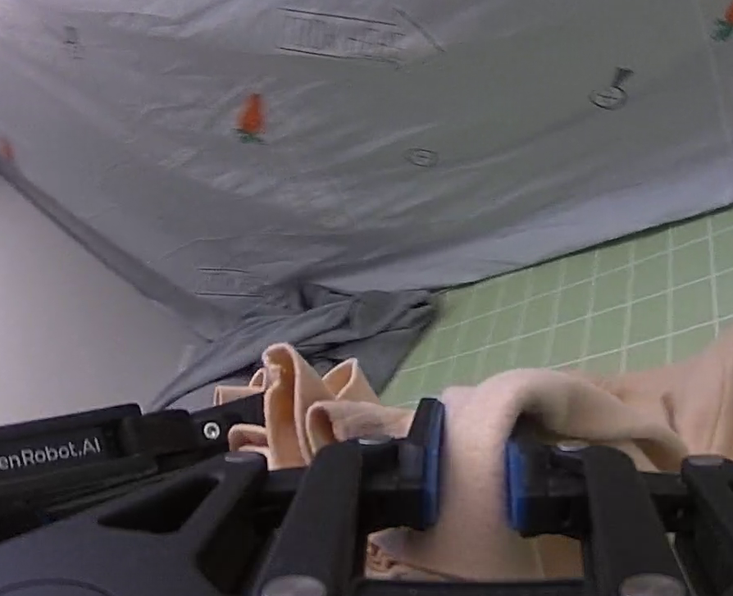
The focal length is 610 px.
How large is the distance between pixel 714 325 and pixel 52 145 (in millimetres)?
844

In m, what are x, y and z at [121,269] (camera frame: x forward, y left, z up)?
(0.949, 0.405, 0.042)

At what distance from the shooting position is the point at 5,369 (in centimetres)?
81.3

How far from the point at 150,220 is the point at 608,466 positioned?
32.82 inches

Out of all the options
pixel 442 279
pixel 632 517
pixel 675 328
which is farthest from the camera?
pixel 442 279

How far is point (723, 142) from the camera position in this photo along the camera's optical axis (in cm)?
43.2

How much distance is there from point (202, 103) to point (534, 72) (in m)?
0.359

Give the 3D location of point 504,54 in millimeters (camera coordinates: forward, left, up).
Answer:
(447, -105, 193)

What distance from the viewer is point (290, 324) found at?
70.3 centimetres

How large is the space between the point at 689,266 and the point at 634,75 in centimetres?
16.1

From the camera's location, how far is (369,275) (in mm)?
759

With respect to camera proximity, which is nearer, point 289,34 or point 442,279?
point 289,34

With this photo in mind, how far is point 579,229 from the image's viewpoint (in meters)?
0.556

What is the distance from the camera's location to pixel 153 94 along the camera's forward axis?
64.0cm

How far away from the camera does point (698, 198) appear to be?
0.462 metres

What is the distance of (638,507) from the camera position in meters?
0.069

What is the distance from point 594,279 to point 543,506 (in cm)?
47.3

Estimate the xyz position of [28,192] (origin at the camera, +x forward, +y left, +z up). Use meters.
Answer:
(0.897, 0.571, 0.163)

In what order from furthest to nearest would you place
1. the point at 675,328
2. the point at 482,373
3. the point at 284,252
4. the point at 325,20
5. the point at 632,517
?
the point at 284,252 > the point at 482,373 > the point at 325,20 > the point at 675,328 > the point at 632,517

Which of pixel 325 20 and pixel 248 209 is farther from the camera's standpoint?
pixel 248 209

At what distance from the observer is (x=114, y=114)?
69.1 centimetres

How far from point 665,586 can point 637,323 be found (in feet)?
1.425
